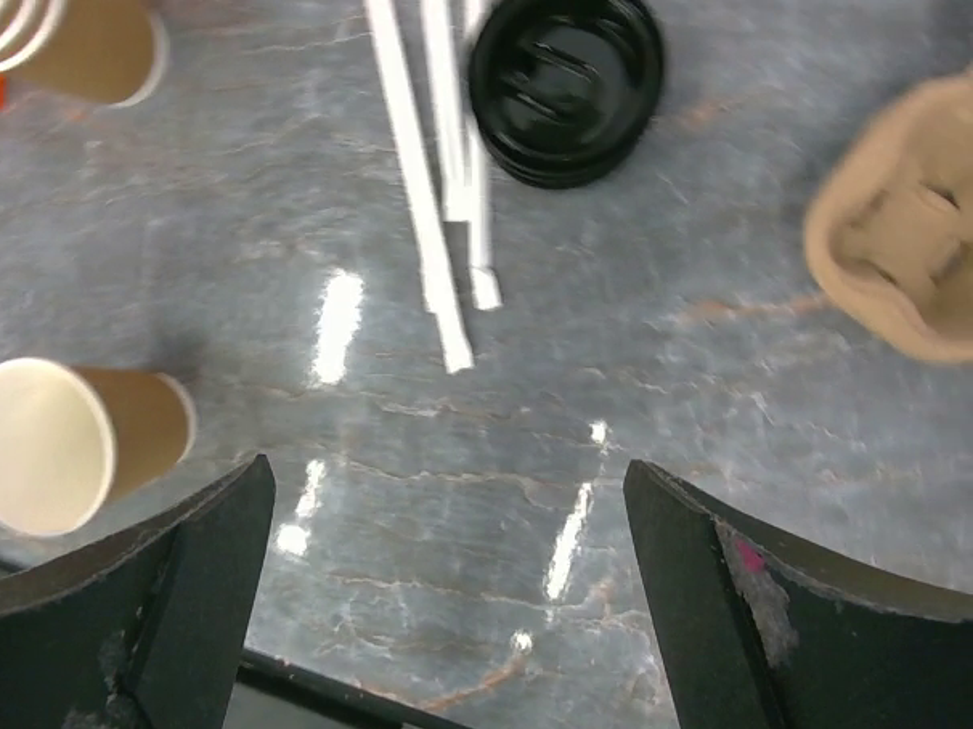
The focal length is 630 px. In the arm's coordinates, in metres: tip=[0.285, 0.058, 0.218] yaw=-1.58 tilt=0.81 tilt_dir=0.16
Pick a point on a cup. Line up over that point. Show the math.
Cup: at (58, 440)
Where the gripper would land: (516, 397)
Offset right in the picture ≈ -0.216 m
Offset up in the picture ≈ -0.016 m
Picture right, in the arm's axes = (cos(yaw), sin(yaw)) = (cos(-1.58), sin(-1.58)) = (-0.009, -1.000)
Picture up, in the arm's axes = (-sin(yaw), cos(yaw)) = (1.000, -0.009)
Move = offset right · picture right + offset up · picture up = -0.216 · (-0.009, -1.000) + (-0.016) · (1.000, -0.009) = (-0.014, 0.216) m
Goal = tip + move = (0.285, 0.058) + (-0.014, 0.216) = (0.271, 0.274) m
Distance to move = √((-0.014)² + 0.216²) = 0.216 m
Lined up already (within 0.02 m)? 0.216 ≥ 0.02, so no
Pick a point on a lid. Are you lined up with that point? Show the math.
Lid: at (564, 71)
Where the gripper would land: (516, 397)
Offset right in the picture ≈ 0.027 m
Offset up in the picture ≈ 0.157 m
Picture right, in the arm's axes = (cos(yaw), sin(yaw)) = (cos(-1.58), sin(-1.58)) = (-0.009, -1.000)
Picture up, in the arm's axes = (-sin(yaw), cos(yaw)) = (1.000, -0.009)
Move = offset right · picture right + offset up · picture up = 0.027 · (-0.009, -1.000) + 0.157 · (1.000, -0.009) = (0.157, -0.028) m
Goal = tip + move = (0.285, 0.058) + (0.157, -0.028) = (0.442, 0.030) m
Distance to move = √(0.157² + (-0.028)²) = 0.159 m
Lined up (within 0.02 m)? 0.159 ≥ 0.02, so no
